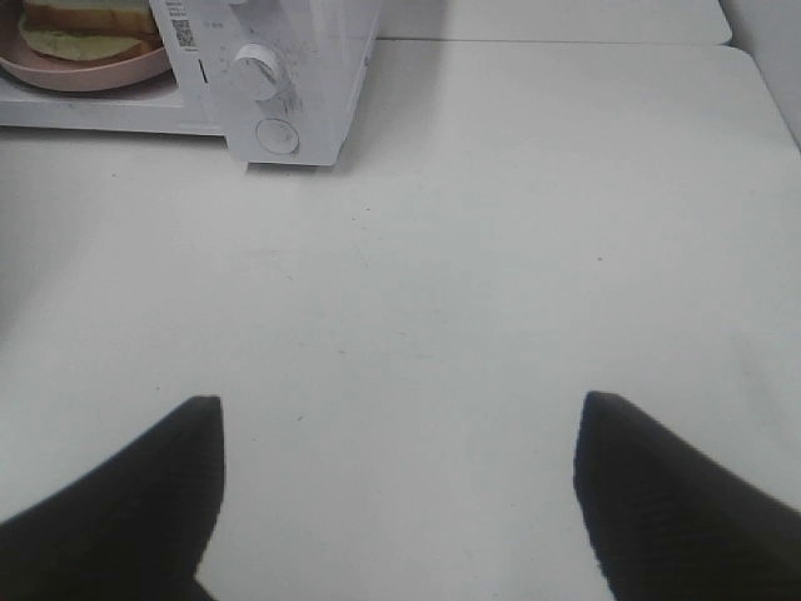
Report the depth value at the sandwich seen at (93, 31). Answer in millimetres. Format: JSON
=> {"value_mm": 581}
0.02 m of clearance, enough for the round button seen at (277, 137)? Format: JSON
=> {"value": false}
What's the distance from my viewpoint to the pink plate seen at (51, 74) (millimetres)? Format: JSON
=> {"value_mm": 541}
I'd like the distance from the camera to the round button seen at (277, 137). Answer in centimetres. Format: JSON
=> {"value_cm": 52.0}
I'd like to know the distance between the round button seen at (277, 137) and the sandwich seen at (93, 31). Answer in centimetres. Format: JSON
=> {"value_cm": 22.0}
